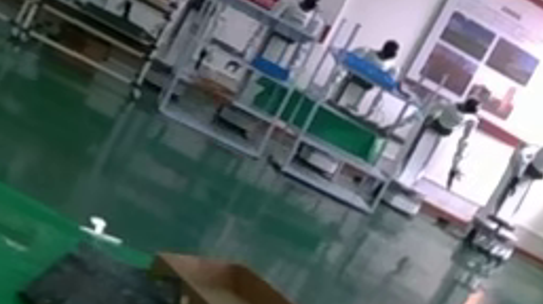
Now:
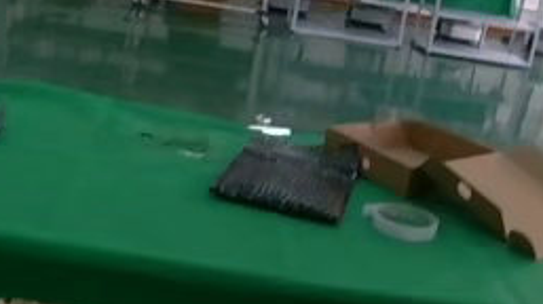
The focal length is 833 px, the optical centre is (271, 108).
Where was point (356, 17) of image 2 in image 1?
[224, 117]
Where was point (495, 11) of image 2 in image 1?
[355, 151]
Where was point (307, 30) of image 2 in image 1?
[174, 115]
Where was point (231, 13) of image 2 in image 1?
[105, 76]
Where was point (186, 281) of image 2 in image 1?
out of view
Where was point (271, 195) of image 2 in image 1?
out of view
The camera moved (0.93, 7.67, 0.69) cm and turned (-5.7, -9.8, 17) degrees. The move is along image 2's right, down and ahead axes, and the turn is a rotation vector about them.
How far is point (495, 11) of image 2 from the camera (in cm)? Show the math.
In image 1: (355, 151)
Lens distortion: small
Without the rotation = (355, 151) rotated by (5.7, 9.8, -17) degrees = (498, 20)
Shift in y = 20 - 11 = 9 px, too small to triangulate
Depth ≈ 678.5 cm
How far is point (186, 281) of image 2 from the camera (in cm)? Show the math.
In image 1: out of view, so can't triangulate
Depth ≈ 88.9 cm
